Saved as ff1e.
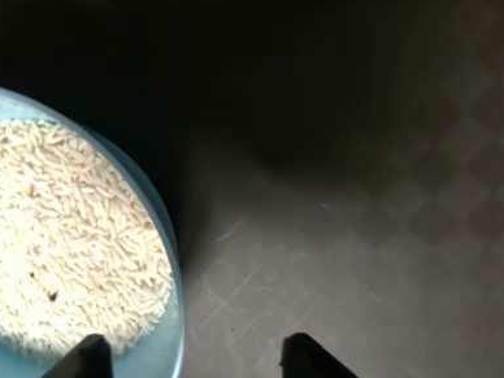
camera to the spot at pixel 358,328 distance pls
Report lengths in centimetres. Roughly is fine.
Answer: Approximately 15 centimeters.
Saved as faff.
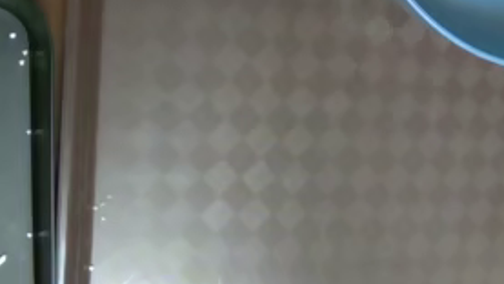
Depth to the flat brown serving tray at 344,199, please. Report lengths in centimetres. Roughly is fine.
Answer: It's about 29 centimeters away.
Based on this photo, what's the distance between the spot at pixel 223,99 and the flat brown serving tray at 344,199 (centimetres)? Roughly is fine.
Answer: About 8 centimeters apart.
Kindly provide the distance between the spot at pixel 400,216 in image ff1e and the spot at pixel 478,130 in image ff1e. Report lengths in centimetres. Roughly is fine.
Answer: roughly 3 centimeters
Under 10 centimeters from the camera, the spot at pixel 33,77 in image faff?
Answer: no
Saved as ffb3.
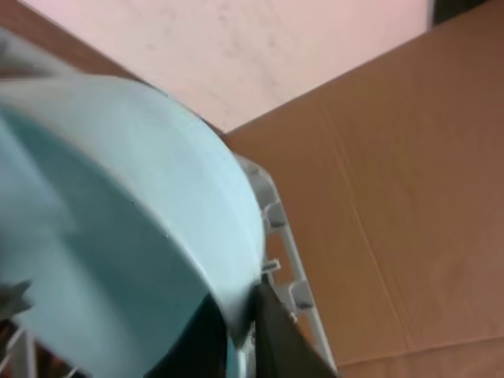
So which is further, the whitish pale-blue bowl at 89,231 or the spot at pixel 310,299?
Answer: I'd go with the spot at pixel 310,299.
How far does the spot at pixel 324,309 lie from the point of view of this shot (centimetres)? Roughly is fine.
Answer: Depth: 51 centimeters.
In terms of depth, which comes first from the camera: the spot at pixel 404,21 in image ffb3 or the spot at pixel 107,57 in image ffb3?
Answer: It's the spot at pixel 107,57 in image ffb3.
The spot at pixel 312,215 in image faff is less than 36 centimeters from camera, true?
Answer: yes
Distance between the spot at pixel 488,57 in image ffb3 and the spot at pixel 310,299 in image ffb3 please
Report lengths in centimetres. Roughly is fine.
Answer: Roughly 39 centimeters in a straight line.
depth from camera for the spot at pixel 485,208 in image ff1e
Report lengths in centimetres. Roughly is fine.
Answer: It's about 14 centimeters away.
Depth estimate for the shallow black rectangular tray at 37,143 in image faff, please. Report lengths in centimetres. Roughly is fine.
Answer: Approximately 24 centimeters.
